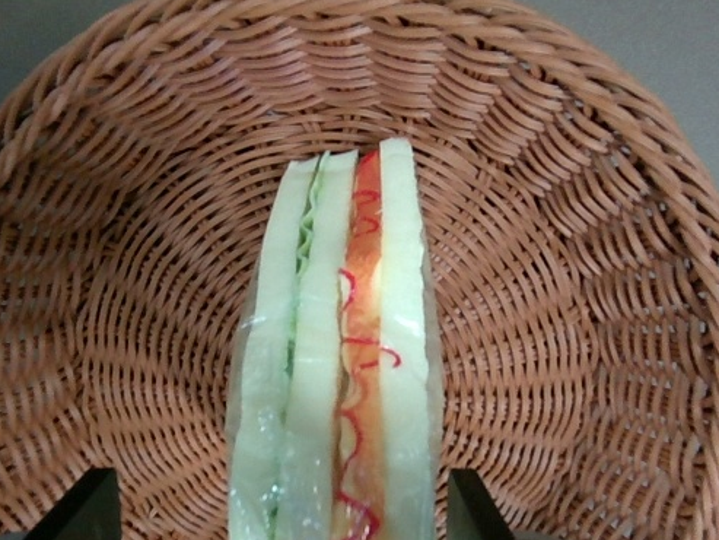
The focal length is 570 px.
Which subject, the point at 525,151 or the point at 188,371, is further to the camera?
the point at 188,371

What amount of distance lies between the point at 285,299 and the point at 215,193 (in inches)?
3.13

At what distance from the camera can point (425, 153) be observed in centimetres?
21.7

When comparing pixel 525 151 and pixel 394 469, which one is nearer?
pixel 394 469

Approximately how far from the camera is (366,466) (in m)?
0.131

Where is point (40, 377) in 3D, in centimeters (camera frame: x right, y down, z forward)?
(-13.3, 4.5, 22.8)

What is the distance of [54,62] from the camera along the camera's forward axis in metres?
0.175

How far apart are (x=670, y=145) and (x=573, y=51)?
0.040 m

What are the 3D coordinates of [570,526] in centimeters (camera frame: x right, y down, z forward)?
(8.7, 10.5, 22.7)

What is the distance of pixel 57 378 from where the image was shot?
9.24 inches

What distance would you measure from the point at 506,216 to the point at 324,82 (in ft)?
0.276

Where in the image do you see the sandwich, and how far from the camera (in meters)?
[337,390], 0.140 meters

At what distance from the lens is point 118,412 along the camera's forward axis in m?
0.243

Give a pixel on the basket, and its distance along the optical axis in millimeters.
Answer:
(45, 302), 224 millimeters

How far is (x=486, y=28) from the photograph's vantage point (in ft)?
0.565

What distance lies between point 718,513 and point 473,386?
9.3 centimetres

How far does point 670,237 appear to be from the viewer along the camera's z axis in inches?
7.26

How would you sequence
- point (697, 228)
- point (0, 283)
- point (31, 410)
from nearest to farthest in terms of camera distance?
point (697, 228), point (0, 283), point (31, 410)

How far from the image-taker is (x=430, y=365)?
0.154 meters
